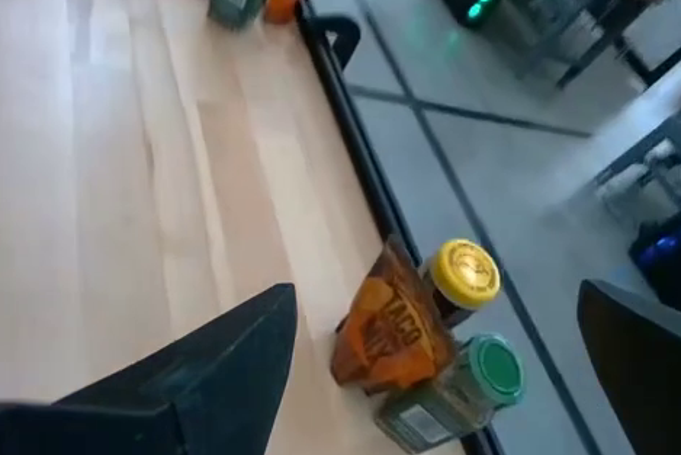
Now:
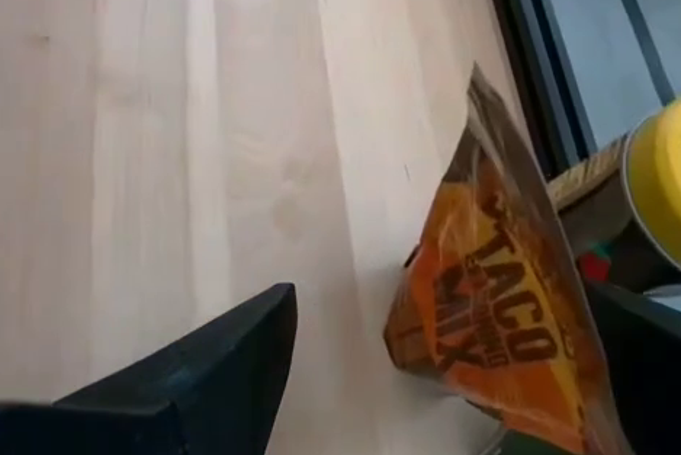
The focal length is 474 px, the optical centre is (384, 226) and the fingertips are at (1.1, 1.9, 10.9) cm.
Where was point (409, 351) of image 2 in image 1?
[349, 368]
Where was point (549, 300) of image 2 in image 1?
[419, 314]
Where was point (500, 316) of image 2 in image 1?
[397, 329]
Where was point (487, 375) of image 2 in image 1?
[394, 358]
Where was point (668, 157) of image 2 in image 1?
[444, 263]
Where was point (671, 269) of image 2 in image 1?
[453, 305]
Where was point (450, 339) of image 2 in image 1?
[374, 350]
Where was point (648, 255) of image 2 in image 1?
[444, 300]
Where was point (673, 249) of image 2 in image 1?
[451, 296]
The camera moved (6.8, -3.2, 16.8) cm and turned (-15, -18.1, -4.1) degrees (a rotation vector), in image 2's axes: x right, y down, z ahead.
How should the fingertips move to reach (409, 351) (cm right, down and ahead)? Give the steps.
Match in image 1: (349, 368)
Lens distortion: small
With the camera's turn undone = (349, 368) rotated by (15, 18.1, 4.1) degrees = (495, 243)
Disparity in y = 243 − 351 = -108 px
Pixels from centre = 243 − 226 = 17 px
Depth = (focal length × move down − pixels from centre × move ahead) / disparity = (474 × (-3.2) − 17 × 16.8) / (-108) = (-1516.8 − 285.6) / (-108) = -1802.4 / (-108) = 16.7 cm
Right of the camera = (x − centre x) × depth / focal length = (409 − 384) × 16.7 / 474 = 0.9 cm
Down from the camera = (y − centre y) × depth / focal length = (351 − 226) × 16.7 / 474 = 4.4 cm
From the fingertips = (right, down, depth) − fingertips = (0.9, 4.4, 16.7) − (1.1, 1.9, 10.9) = (-0.2, 2.5, 5.8) cm
If I closed now, would that point be between the fingertips? no
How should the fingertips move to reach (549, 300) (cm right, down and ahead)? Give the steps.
Match in image 1: (419, 314)
Lens distortion: small
With the camera's turn undone = (419, 314) rotated by (15, 18.1, 4.1) degrees = (575, 198)
Disparity in y = 198 − 300 = -102 px
Pixels from centre = 198 − 226 = -28 px
Depth = (focal length × move down − pixels from centre × move ahead) / disparity = (474 × (-3.2) − (-28) × 16.8) / (-102) = (-1516.8 − (-470.4)) / (-102) = -1046.4 / (-102) = 10.3 cm
Right of the camera = (x − centre x) × depth / focal length = (549 − 384) × 10.3 / 474 = 3.6 cm
Down from the camera = (y − centre y) × depth / focal length = (300 − 226) × 10.3 / 474 = 1.6 cm
From the fingertips = (right, down, depth) − fingertips = (3.6, 1.6, 10.3) − (1.1, 1.9, 10.9) = (2.5, -0.3, -0.6) cm
If I closed now, would that point be between the fingertips? maybe
